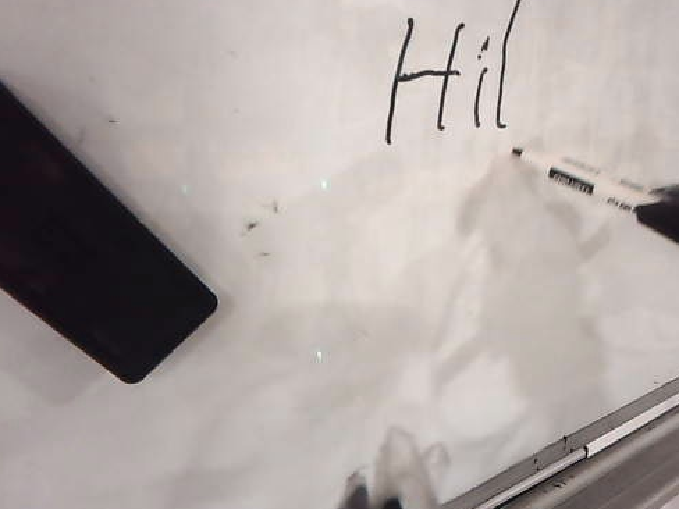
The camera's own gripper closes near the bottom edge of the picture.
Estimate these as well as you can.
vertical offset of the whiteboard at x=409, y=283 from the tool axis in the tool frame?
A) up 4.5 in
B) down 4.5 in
B)
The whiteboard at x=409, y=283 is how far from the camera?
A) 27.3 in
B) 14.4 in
B)
